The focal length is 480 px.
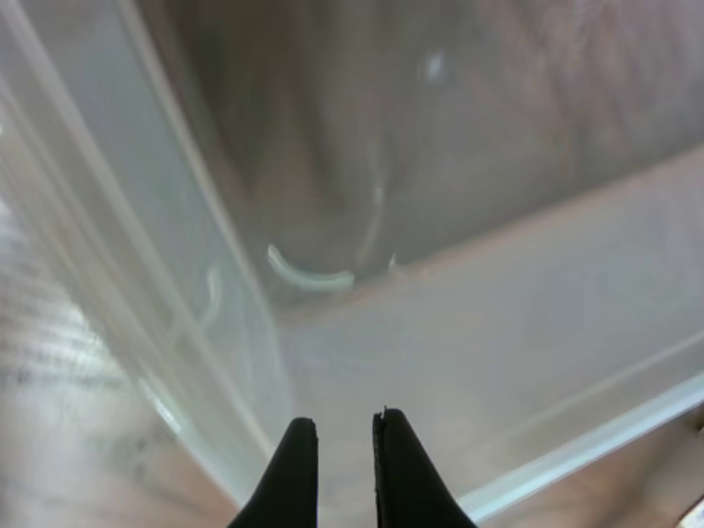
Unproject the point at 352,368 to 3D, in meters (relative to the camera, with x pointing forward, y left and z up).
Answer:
(0.229, -0.001, -0.050)

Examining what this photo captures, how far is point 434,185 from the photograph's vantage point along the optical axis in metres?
0.19

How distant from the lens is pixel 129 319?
0.18 meters

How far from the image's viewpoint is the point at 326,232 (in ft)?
0.61

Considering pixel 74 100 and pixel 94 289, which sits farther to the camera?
pixel 94 289

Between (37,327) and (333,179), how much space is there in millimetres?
115

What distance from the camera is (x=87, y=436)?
0.644ft

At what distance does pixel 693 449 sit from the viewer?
439 mm

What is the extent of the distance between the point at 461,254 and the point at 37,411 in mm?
183

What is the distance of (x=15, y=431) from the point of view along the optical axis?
0.18 metres

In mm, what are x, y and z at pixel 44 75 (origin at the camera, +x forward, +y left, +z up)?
(134, 85, 52)

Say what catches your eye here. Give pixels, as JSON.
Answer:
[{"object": "see-through wall", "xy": [555, 294]}]

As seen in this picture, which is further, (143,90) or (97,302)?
(97,302)

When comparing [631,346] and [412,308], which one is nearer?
[412,308]

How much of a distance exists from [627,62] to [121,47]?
19.1 cm

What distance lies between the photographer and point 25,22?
0.13 meters

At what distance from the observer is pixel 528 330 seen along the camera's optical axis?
26.1 centimetres

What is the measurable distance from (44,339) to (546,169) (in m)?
0.21
